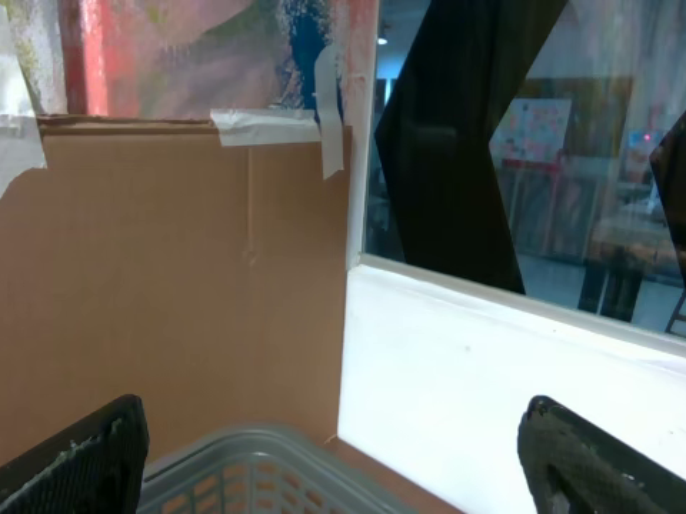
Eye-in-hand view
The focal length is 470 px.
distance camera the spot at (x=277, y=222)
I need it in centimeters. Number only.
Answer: 67.9
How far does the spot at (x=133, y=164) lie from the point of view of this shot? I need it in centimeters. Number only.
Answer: 49.3
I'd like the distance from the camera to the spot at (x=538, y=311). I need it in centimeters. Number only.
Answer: 67.1
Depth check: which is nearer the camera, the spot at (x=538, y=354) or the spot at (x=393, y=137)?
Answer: spot at (x=538, y=354)
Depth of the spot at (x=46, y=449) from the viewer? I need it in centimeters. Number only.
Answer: 7.0
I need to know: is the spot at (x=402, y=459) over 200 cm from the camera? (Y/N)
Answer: N
